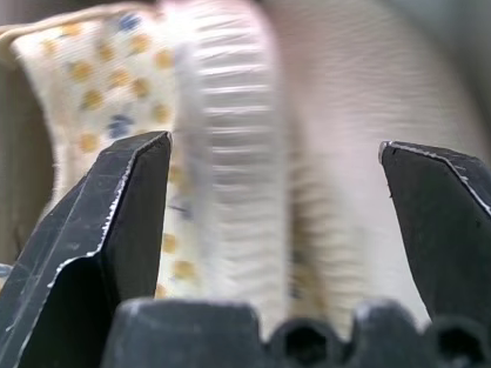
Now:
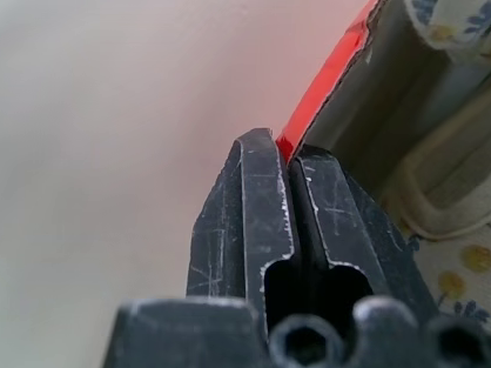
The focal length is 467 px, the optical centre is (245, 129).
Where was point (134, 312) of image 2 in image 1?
on the gripper
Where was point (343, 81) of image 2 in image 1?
moved
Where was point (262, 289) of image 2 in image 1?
on the gripper
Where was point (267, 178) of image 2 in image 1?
on the gripper
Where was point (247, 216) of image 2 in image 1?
on the gripper
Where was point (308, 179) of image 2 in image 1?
on the gripper
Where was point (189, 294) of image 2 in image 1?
on the gripper
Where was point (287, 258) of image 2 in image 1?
on the gripper
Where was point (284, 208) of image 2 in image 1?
on the gripper
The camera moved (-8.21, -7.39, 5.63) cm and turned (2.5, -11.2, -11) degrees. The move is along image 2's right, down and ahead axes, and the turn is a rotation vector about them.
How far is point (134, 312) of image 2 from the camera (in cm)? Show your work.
Same point in image 1: it moves with the camera, so can't triangulate
Depth ≈ 5.1 cm
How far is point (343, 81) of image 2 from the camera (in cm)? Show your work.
Same point in image 1: it moved, so can't triangulate
Depth ≈ 8.3 cm
